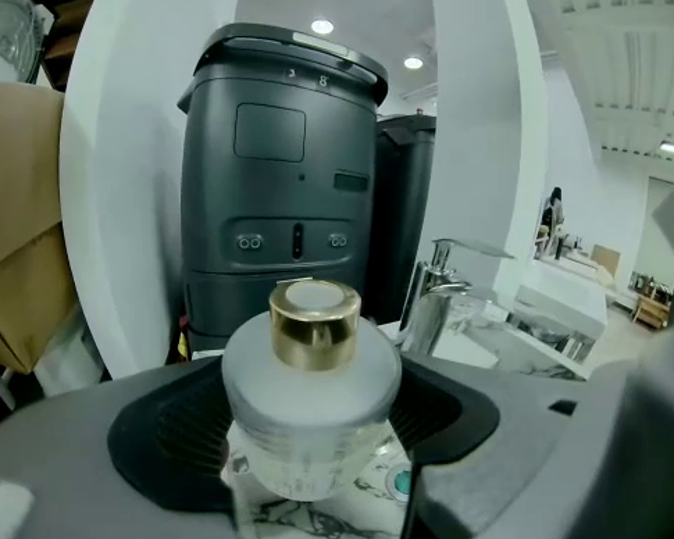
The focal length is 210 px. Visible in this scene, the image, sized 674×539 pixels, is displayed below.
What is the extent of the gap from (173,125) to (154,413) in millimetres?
948

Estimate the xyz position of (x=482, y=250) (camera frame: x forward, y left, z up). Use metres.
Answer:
(0.433, -0.333, 0.039)

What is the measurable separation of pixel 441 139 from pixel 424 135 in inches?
10.00

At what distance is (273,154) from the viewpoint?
41.0cm

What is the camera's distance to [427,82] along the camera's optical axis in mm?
4279

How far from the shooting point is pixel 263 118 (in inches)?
14.64

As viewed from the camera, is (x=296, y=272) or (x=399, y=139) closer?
(x=296, y=272)

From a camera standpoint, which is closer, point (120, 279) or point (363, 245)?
point (120, 279)

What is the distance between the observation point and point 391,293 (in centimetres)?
85.1

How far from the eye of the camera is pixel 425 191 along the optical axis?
0.76 meters

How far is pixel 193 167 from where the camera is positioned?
372 mm

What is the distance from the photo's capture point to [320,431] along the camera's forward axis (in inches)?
2.22

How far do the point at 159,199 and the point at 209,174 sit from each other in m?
0.34

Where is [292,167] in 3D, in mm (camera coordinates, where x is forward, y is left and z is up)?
(439, 99, 235)

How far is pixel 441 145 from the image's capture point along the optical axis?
19.53 inches

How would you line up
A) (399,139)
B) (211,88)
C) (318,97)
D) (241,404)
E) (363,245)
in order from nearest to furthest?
(241,404) < (211,88) < (318,97) < (363,245) < (399,139)

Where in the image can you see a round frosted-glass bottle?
(311,381)

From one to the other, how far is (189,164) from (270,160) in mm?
191
